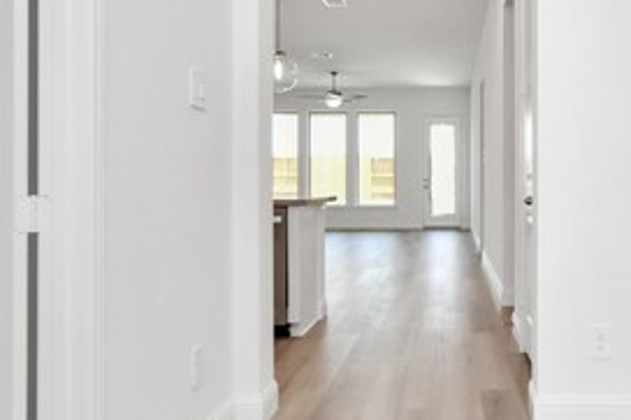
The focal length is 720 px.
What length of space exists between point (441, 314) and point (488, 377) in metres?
1.66

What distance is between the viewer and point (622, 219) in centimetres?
253

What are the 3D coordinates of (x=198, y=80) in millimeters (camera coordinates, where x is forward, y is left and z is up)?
(2448, 367, 432)

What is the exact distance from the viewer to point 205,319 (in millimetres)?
2541

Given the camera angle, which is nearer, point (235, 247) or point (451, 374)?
point (235, 247)

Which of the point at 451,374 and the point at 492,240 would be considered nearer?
the point at 451,374

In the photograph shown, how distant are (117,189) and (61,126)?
0.79 feet

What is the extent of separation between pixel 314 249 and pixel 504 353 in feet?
5.30

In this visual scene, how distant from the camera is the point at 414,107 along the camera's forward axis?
1297 cm

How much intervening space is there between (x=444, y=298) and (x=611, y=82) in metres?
3.43

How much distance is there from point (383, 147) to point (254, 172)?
10523mm

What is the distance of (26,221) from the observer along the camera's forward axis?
5.73 ft

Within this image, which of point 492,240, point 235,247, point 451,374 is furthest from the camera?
point 492,240

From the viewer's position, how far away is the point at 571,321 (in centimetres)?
259

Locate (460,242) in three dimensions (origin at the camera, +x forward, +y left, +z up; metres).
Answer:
(10.64, -2.22, -0.49)

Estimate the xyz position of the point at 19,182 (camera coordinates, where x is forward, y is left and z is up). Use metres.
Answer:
(1.74, 0.64, 0.07)

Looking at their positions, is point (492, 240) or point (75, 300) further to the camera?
point (492, 240)

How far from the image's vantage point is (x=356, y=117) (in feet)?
43.2

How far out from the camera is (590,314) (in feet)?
8.46

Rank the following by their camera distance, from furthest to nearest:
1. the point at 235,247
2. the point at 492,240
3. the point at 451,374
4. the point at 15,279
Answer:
the point at 492,240
the point at 451,374
the point at 235,247
the point at 15,279

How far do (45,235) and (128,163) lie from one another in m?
0.32

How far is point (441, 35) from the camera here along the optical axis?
8.20 meters

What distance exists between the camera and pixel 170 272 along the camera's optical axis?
226 cm
